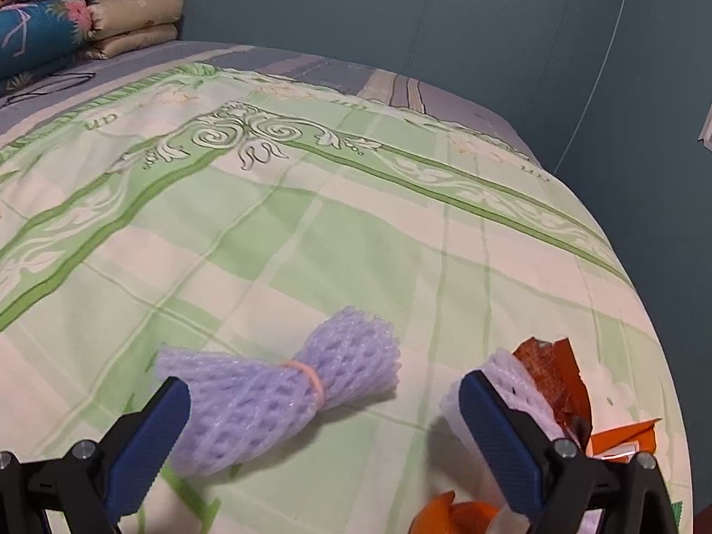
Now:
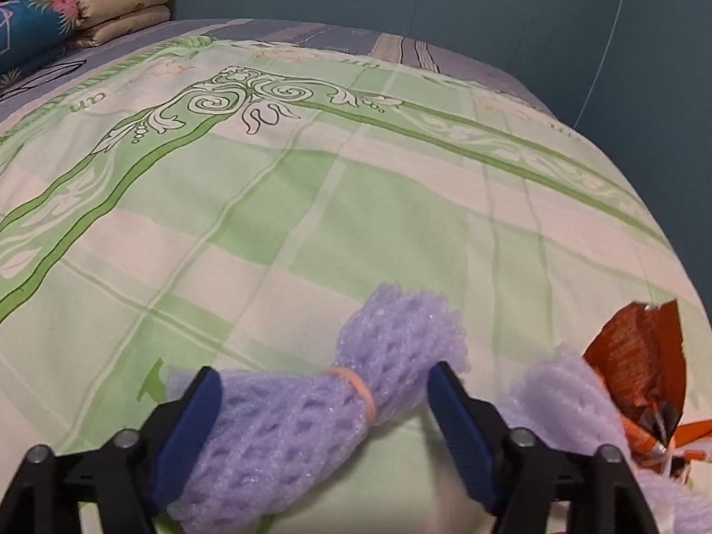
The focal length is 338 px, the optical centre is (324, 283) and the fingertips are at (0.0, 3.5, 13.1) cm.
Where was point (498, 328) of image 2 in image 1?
[436, 342]
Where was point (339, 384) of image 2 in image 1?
[303, 378]
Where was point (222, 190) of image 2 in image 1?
[219, 217]
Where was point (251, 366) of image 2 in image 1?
[234, 353]
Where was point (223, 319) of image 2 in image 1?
[215, 317]
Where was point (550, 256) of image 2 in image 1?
[495, 285]
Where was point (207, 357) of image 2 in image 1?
[201, 342]
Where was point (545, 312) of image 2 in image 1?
[483, 331]
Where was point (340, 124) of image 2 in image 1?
[323, 165]
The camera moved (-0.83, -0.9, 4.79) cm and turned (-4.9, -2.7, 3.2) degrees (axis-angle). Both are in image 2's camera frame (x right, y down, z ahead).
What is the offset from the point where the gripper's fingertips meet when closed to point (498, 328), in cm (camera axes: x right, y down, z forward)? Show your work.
Match in image 1: (436, 342)
Lens distortion: too large to triangulate
Depth ≈ 16.5 cm
Right of the camera ≈ 9.5 cm
Down from the camera ≈ 2.4 cm
Offset = (right, down, depth) − fingertips = (9.5, 2.4, 16.5) − (0.0, 3.5, 13.1) = (9.5, -1.1, 3.4) cm
Would the fingertips close on that exact spot? no
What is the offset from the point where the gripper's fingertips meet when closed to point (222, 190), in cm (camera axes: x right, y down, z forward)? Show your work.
Match in image 1: (219, 217)
Lens distortion: small
Corrected for the turn = (219, 217) rotated by (4.9, 2.7, -3.2) degrees = (230, 193)
Shift in x = 230 − 222 = 8 px, too small to triangulate
Depth ≈ 21.2 cm
Right of the camera ≈ -6.8 cm
Down from the camera ≈ -6.2 cm
Offset = (right, down, depth) − fingertips = (-6.8, -6.2, 21.2) − (0.0, 3.5, 13.1) = (-6.8, -9.7, 8.1) cm
Would the fingertips close on that exact spot? no
